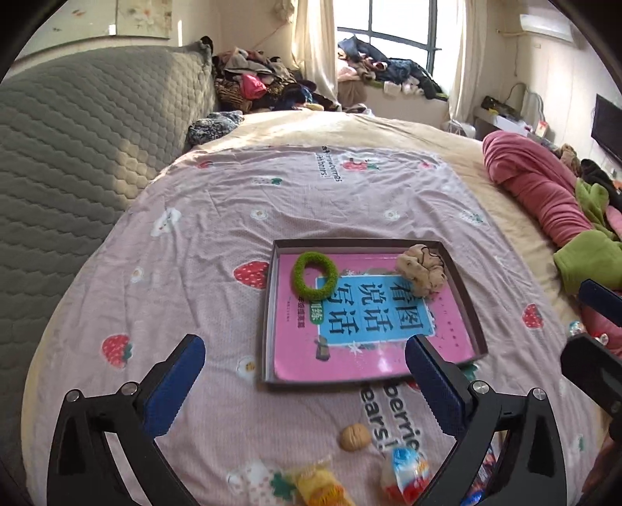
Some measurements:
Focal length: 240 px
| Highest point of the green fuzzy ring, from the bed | 17 millimeters. |
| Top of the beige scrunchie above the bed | 53 millimeters. |
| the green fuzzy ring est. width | 68 millimeters. |
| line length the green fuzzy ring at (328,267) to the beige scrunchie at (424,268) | 145 millimeters. |
